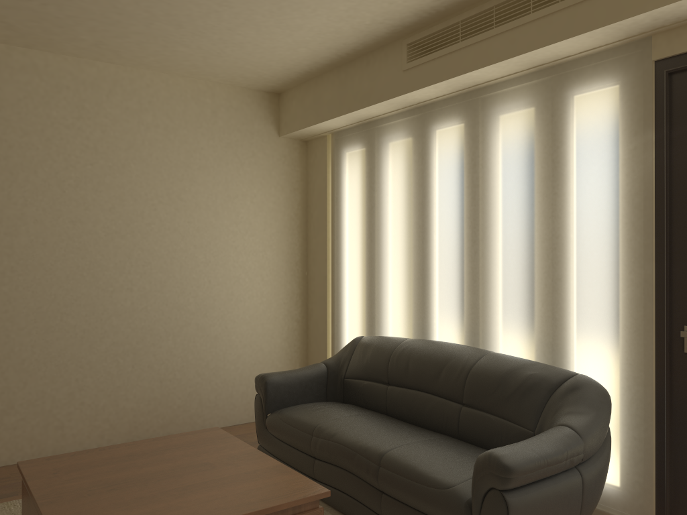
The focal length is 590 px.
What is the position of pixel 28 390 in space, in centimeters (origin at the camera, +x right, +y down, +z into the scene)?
(-229, 97, 432)

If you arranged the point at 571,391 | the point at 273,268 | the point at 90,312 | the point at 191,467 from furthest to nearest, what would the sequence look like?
1. the point at 273,268
2. the point at 90,312
3. the point at 571,391
4. the point at 191,467

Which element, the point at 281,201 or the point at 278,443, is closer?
the point at 278,443

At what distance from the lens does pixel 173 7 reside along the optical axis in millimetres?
3610

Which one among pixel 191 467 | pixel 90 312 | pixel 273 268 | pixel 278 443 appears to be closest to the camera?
pixel 191 467

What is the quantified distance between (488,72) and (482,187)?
0.72m

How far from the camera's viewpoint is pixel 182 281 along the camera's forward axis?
4.99 m

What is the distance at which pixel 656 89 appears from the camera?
2.99 m

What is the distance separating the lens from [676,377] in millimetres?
2929

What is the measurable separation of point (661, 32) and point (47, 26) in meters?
3.67

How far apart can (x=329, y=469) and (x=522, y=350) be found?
4.47 ft

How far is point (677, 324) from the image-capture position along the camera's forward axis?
9.60 ft

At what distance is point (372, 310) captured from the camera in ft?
15.9

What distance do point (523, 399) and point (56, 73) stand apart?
13.0ft

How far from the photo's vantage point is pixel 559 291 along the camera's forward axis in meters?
3.42

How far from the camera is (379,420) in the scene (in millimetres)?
3707

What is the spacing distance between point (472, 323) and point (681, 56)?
1.94m

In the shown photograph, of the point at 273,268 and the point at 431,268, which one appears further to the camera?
the point at 273,268

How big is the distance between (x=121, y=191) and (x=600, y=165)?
3.48 m

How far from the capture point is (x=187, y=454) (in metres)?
3.00

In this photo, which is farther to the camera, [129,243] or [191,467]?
[129,243]

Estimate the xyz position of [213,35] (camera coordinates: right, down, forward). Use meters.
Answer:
(-0.89, -1.52, 4.06)

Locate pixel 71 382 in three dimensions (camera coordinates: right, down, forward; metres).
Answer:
(-2.05, 0.94, 4.49)
